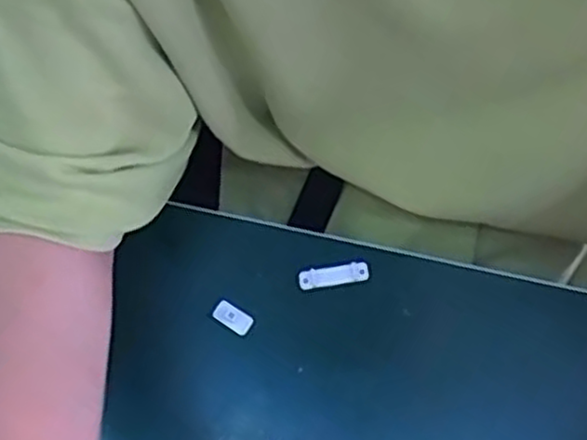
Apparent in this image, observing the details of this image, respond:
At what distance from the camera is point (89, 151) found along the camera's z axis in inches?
12.62

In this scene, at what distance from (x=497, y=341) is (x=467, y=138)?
0.380 feet

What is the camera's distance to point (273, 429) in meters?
0.388

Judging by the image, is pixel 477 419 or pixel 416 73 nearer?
pixel 416 73

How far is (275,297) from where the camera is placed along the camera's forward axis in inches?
16.00

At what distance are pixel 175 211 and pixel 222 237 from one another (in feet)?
0.095

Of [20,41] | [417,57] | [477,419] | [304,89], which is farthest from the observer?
[477,419]

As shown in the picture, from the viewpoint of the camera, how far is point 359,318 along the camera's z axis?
0.402 meters

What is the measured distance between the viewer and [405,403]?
0.387 metres

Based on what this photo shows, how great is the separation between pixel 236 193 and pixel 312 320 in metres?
0.125

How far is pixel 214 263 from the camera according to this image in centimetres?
40.7

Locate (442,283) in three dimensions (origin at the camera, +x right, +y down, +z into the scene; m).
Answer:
(0.081, 0.034, 0.402)

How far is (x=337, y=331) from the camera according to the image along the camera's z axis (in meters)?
0.401

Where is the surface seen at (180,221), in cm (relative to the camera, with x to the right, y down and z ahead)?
(-6.0, 0.1, 40.6)

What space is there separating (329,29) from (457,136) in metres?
0.084

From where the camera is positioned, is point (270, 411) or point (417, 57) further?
point (270, 411)

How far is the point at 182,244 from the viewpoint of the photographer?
0.407 meters

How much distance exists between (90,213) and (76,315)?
0.048m

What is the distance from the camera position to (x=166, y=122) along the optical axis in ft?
1.121

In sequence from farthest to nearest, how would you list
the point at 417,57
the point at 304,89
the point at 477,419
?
the point at 477,419, the point at 304,89, the point at 417,57

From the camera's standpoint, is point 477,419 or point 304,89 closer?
point 304,89

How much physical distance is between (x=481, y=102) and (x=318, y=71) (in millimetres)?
74

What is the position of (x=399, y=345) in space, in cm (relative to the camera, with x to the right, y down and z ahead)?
(5.7, 6.7, 39.6)
